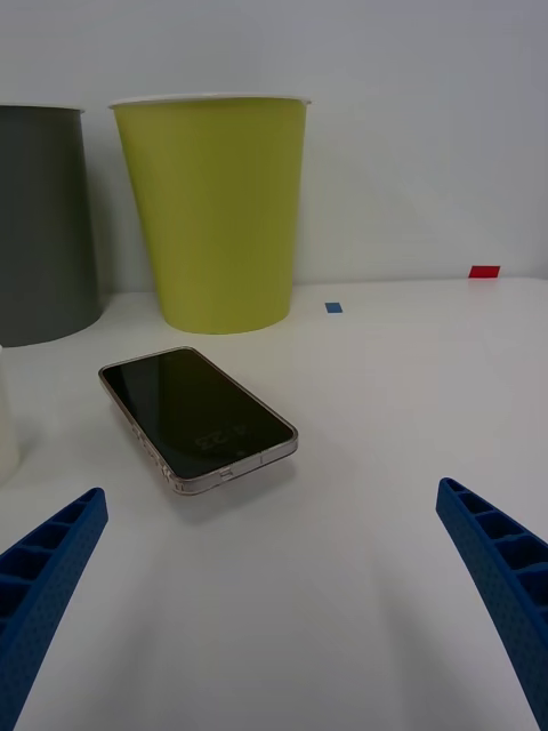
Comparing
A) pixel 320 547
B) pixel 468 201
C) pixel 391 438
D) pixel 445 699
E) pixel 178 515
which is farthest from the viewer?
pixel 468 201

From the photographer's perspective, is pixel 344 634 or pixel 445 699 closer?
pixel 445 699

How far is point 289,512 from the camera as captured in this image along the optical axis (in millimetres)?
261

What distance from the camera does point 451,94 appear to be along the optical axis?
0.549 m

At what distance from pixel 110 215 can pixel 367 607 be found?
0.565m

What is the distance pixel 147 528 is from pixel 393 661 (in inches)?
5.60

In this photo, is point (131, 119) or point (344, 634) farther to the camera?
point (131, 119)

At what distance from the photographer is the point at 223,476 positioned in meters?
0.235

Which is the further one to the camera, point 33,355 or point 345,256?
point 345,256

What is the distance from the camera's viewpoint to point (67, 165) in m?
0.451

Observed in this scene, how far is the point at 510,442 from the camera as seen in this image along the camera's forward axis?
31.4 centimetres

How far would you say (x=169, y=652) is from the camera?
0.624 feet

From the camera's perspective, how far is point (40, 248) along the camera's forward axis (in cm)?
45.3

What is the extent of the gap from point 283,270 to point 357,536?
332mm

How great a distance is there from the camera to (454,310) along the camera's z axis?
1.807 ft

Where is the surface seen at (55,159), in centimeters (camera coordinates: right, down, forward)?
(-21.3, -20.3, 43.6)

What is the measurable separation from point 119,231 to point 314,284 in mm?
282

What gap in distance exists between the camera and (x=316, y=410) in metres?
0.357

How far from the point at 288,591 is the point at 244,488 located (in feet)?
0.250

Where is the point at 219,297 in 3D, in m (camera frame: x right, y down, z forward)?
(-0.056, -0.073, 0.478)

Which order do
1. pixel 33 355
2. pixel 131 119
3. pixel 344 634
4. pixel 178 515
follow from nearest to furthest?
pixel 344 634
pixel 178 515
pixel 131 119
pixel 33 355

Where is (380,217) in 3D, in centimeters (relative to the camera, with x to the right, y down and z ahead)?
(15.0, -20.7, 62.0)

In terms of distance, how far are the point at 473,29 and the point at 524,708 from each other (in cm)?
64.5
